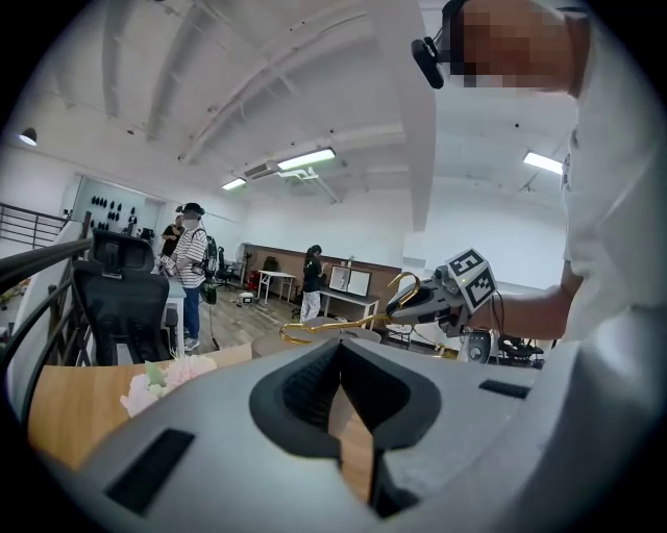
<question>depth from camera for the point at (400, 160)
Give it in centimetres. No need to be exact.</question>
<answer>Close to 234 centimetres.</answer>
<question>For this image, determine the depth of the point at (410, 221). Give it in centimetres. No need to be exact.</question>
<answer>It's about 293 centimetres away.</answer>
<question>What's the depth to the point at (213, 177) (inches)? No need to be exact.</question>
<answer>Roughly 150 inches from the viewpoint.</answer>
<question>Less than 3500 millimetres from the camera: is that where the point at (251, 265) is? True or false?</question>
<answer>false</answer>
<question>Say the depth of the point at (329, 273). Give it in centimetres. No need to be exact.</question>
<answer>It's 356 centimetres away.</answer>
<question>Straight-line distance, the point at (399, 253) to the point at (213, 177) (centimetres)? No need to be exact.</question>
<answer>Close to 572 centimetres.</answer>
